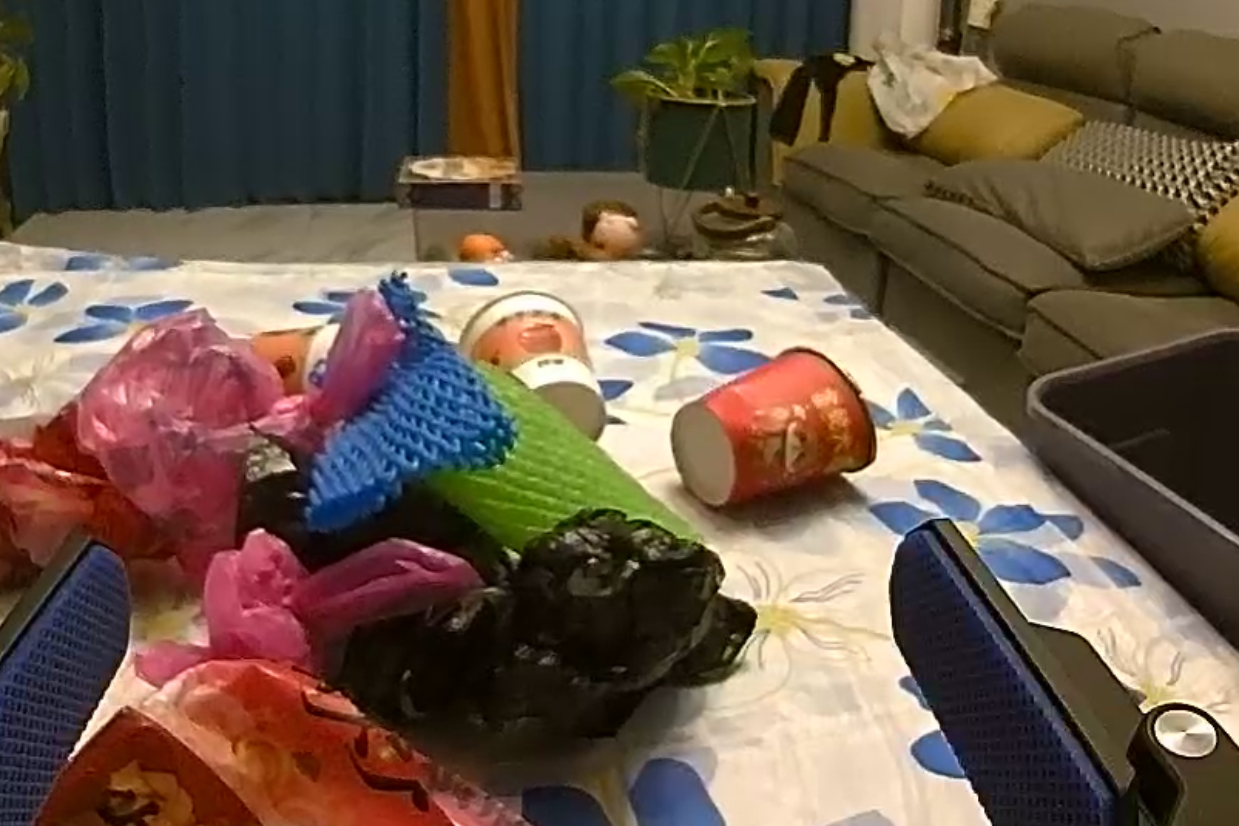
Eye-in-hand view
**If someone at the camera is told to take the rightmost of the two, which do they pick, the white paper cup at (539, 349) or the red paper cup at (770, 450)?**
the red paper cup

**Counting the red paper cup at (770, 450) and the white paper cup at (539, 349), how many lie further left in the image than the white paper cup at (539, 349): none or one?**
none

